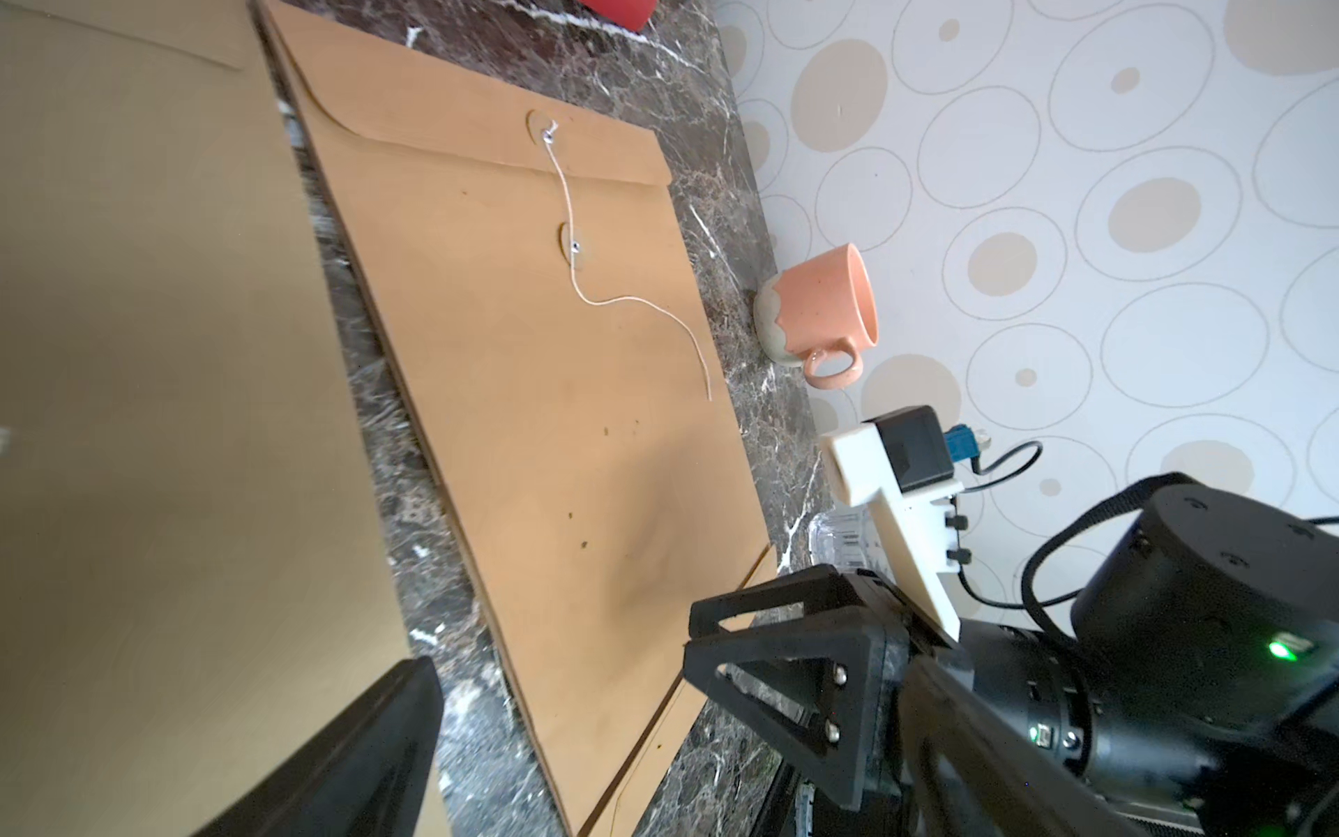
Input: Do you know how wide the pink mug is?
Output: 12.0cm
Input: Find the depth of the pink mug.
Output: 41.1cm
